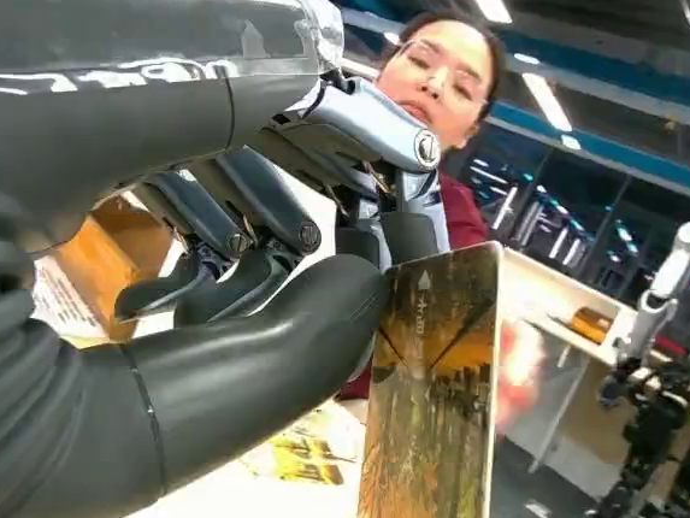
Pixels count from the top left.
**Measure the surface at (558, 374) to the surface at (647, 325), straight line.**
83 centimeters

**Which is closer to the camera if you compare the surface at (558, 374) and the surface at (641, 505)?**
The surface at (641, 505)

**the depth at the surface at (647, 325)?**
163 centimeters

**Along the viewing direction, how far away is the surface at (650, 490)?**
170 centimeters

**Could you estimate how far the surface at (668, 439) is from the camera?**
159 centimeters

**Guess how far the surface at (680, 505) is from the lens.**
158 centimeters

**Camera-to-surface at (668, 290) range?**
161 centimeters

